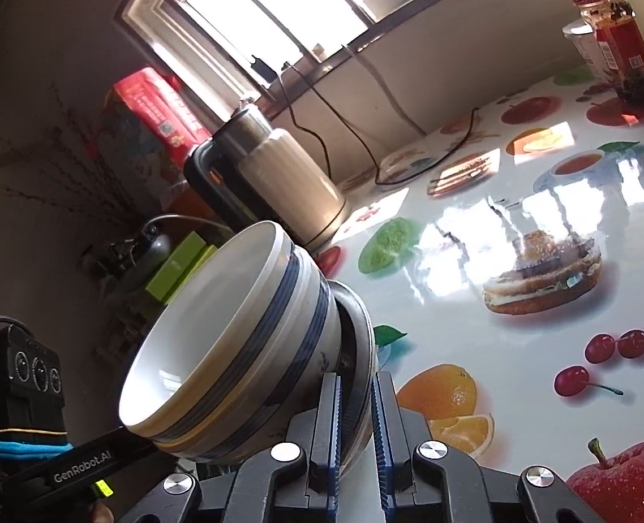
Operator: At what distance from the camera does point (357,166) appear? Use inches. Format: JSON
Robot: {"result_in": 27.8}
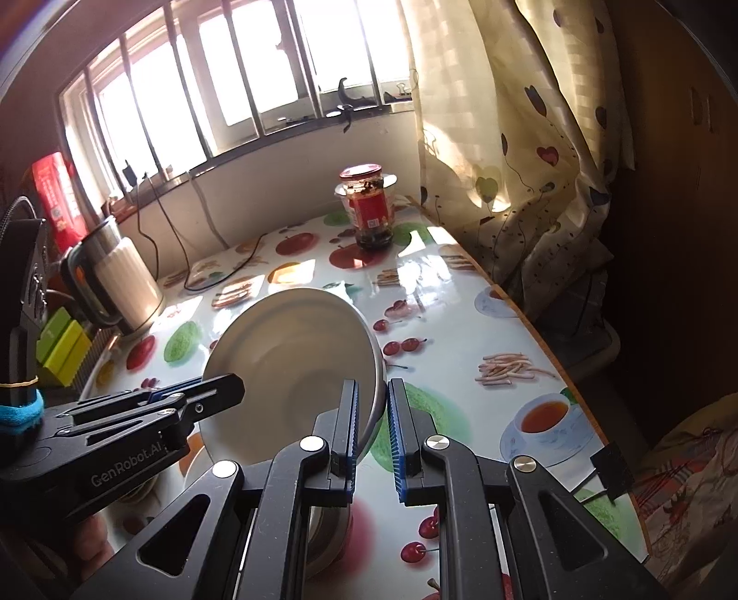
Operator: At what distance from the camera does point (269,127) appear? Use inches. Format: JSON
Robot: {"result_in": 20.6}
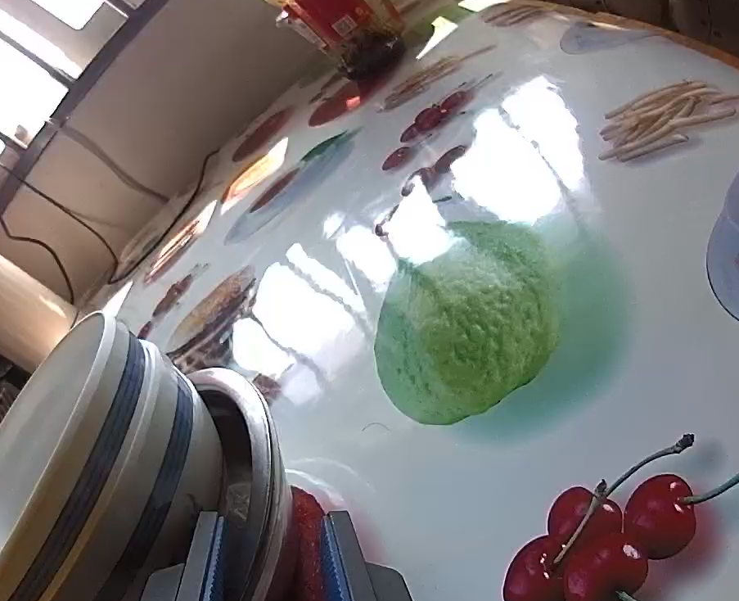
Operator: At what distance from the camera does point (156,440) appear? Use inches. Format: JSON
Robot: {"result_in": 4.2}
